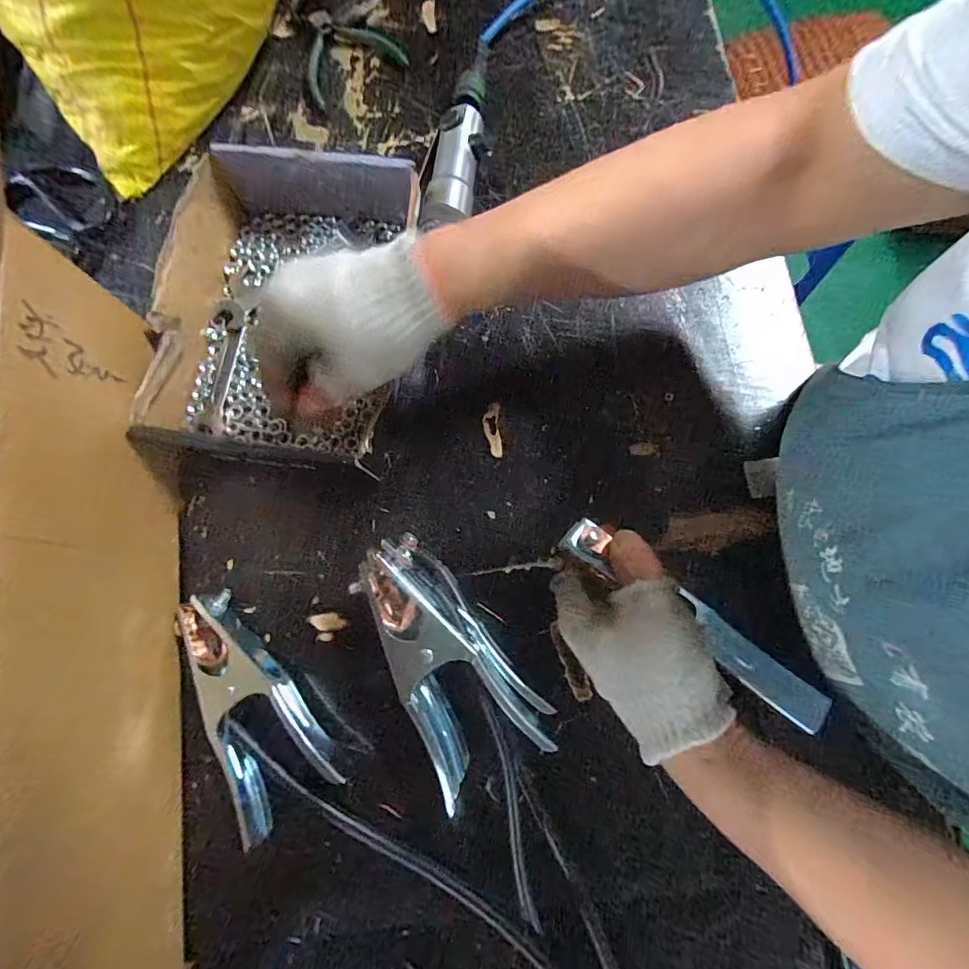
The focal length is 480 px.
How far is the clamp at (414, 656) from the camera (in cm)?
33.1
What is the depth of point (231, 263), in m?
0.353
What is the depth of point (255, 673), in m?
0.314
